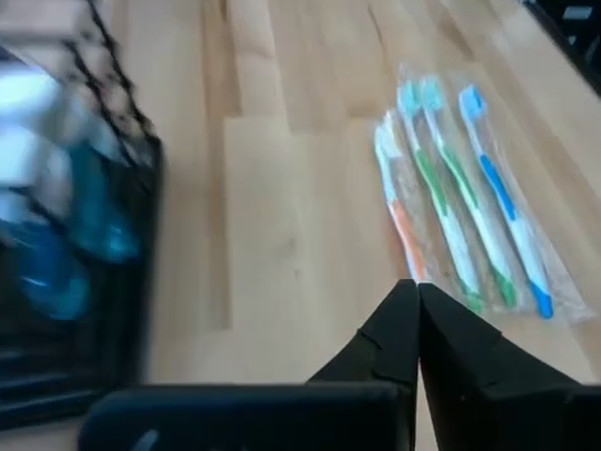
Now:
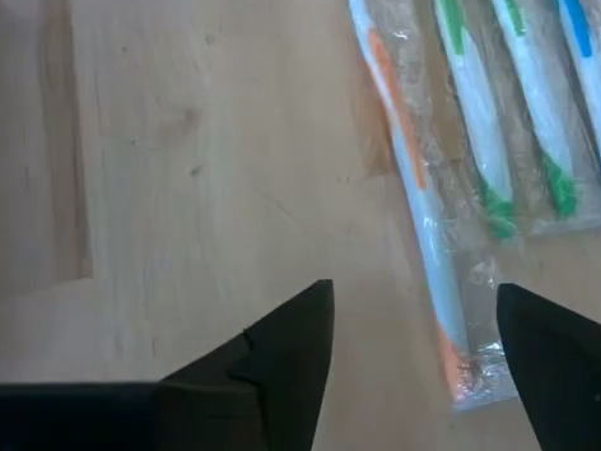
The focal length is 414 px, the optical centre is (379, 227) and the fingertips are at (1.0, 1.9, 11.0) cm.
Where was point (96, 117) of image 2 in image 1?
[237, 237]
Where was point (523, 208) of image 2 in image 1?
[486, 299]
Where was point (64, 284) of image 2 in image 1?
[215, 331]
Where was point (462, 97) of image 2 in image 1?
[448, 238]
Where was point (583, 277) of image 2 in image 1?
[524, 339]
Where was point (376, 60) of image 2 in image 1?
[397, 216]
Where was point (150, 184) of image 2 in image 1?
[269, 276]
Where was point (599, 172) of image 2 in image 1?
[526, 282]
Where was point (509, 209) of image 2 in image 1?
[479, 298]
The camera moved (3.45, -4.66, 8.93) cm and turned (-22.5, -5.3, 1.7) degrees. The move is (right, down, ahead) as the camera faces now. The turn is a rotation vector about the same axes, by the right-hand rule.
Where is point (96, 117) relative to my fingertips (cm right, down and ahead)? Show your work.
Same point in image 1: (237, 237)
Lens distortion: small
With the camera's turn undone = (237, 237) rotated by (22.5, 5.3, -1.7) degrees = (269, 73)
Parallax in x = 269 - 96 = 173 px
Pixels from centre = 269 - 379 = -110 px
Depth = (focal length * move right - pixels from centre * move ahead) / parallax = (414 * 3.45 - (-110) * 8.93) / 173 = (1428.3 - (-982.3)) / 173 = 2410.6 / 173 = 13.9 cm
Right of the camera = (x - centre x) * depth / focal length = (96 - 379) * 13.9 / 414 = -9.5 cm
Down from the camera = (y - centre y) * depth / focal length = (117 - 227) * 13.9 / 414 = -3.7 cm
From the fingertips = (right, down, depth) - fingertips = (-9.5, -3.7, 13.9) - (1.0, 1.9, 11.0) = (-10.5, -5.6, 2.9) cm
Would the fingertips close on that exact spot? no
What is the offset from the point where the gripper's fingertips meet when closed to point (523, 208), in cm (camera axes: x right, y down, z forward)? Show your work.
Same point in image 1: (486, 299)
Lens distortion: small
With the camera's turn undone = (486, 299) rotated by (22.5, 5.3, -1.7) degrees = (530, 130)
Parallax in y = 130 - 208 = -78 px
Pixels from centre = 130 - 227 = -97 px
Depth = (focal length * move down - pixels from centre * move ahead) / parallax = (414 * (-4.66) - (-97) * 8.93) / (-78) = (-1929.24 - (-866.21)) / (-78) = -1063.03 / (-78) = 13.6 cm
Right of the camera = (x - centre x) * depth / focal length = (523 - 379) * 13.6 / 414 = 4.7 cm
Down from the camera = (y - centre y) * depth / focal length = (208 - 227) * 13.6 / 414 = -0.6 cm
From the fingertips = (right, down, depth) - fingertips = (4.7, -0.6, 13.6) - (1.0, 1.9, 11.0) = (3.7, -2.5, 2.6) cm
Would the fingertips close on that exact spot? no
